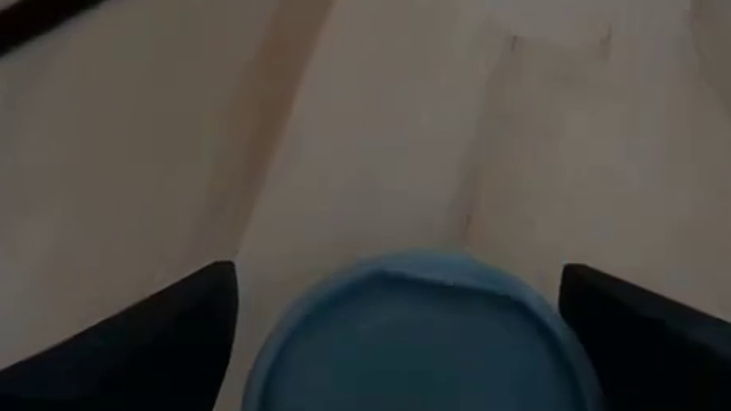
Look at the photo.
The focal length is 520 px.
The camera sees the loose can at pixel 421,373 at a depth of 9.8 centimeters.
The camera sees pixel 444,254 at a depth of 13.0 centimeters.
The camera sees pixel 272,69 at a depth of 13.5 centimeters.
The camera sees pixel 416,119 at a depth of 13.5 centimeters.
